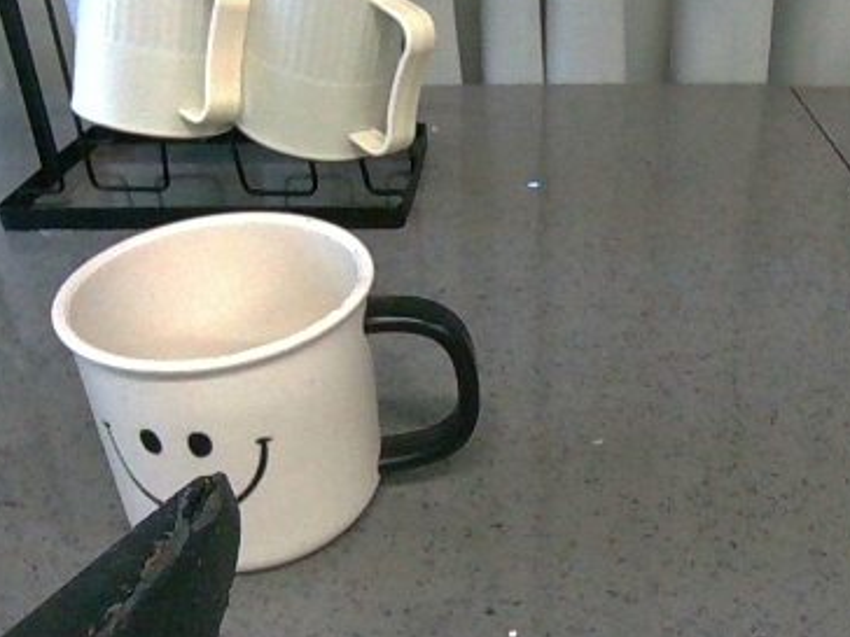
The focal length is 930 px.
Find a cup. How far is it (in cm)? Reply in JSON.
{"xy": [216, 330], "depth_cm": 32.9}
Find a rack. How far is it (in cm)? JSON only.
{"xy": [101, 180], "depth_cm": 56.1}
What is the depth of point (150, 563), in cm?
8.1
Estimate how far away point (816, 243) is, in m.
0.49
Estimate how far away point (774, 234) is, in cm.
49.9
